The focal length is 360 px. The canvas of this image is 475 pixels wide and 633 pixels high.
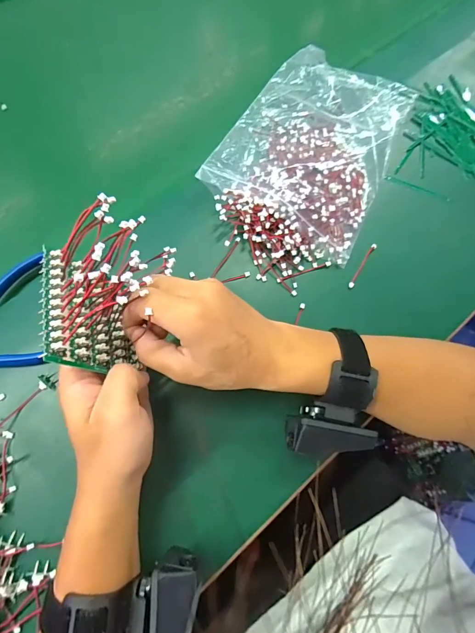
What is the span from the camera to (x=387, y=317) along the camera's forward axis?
371 millimetres

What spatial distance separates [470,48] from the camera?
1.574 feet

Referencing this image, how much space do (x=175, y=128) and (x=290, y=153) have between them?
785 millimetres

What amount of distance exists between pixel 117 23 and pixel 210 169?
31.26 inches

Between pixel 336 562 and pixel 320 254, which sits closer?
pixel 320 254

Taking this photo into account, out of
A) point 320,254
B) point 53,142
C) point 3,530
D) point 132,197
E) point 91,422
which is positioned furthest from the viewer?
point 132,197

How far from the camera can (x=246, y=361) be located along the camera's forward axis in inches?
9.82

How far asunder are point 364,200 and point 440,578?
41.5cm

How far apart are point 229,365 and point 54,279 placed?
0.129m

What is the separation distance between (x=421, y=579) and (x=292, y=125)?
52.1 cm

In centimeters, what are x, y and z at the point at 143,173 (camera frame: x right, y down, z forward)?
(-28.0, -42.4, 107.2)

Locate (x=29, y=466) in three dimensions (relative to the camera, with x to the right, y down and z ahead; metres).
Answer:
(-0.174, 0.126, 0.301)

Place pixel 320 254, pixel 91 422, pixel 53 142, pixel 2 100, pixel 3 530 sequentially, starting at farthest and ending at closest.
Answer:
pixel 53 142 → pixel 2 100 → pixel 320 254 → pixel 3 530 → pixel 91 422

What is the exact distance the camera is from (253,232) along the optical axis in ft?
1.157

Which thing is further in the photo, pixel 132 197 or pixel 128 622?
pixel 132 197

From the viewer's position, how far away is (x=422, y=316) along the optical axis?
0.373m

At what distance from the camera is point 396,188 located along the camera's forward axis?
15.60 inches

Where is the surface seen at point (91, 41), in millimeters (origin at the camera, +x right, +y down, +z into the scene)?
(-343, -647, 848)

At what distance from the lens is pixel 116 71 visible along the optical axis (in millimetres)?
908

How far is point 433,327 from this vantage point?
370 millimetres

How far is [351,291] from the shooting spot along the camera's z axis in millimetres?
364

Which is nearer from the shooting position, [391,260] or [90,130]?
[391,260]

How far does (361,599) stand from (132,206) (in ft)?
3.471
